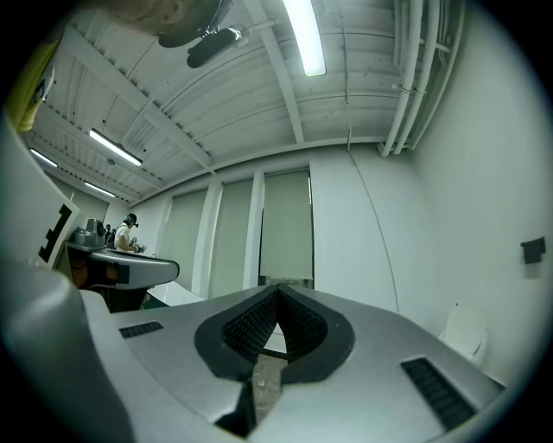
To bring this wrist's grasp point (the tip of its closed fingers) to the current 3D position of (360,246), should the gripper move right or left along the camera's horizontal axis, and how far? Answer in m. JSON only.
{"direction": "right", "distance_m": 0.888}

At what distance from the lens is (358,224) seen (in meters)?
1.31

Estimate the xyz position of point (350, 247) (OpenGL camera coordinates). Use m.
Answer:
(0.775, -0.281, -1.272)

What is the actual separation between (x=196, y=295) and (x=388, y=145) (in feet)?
10.92

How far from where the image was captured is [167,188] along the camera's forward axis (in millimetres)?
2622

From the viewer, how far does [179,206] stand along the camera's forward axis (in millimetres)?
2653

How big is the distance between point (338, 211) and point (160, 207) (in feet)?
13.08

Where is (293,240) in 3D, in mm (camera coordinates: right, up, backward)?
(207, -263, -1662)

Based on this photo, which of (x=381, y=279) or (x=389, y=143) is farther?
(x=389, y=143)

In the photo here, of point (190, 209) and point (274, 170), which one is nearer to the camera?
point (274, 170)

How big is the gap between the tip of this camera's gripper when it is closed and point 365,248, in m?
1.47

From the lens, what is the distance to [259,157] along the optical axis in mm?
1913

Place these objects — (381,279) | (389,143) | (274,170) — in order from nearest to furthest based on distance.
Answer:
1. (381,279)
2. (389,143)
3. (274,170)

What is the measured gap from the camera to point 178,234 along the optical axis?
7.691 feet

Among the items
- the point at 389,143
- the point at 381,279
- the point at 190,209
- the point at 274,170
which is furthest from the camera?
the point at 190,209

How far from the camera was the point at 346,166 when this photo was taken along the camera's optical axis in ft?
5.15

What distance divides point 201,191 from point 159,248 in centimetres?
172.3

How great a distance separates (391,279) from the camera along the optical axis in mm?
1011

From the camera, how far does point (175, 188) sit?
272.4cm

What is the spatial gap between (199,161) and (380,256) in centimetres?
290.3

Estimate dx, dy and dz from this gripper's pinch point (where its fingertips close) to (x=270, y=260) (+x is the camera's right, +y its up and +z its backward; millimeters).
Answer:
(-88, -468, -1580)

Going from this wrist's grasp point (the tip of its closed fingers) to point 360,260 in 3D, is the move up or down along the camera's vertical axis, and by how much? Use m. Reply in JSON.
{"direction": "down", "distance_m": 0.364}

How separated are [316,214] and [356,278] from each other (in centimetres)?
82.5

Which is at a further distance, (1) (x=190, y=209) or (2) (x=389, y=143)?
(1) (x=190, y=209)

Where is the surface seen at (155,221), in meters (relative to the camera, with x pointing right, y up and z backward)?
(-3.140, -0.015, -2.650)

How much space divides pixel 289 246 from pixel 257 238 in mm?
450

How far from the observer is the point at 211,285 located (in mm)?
1778
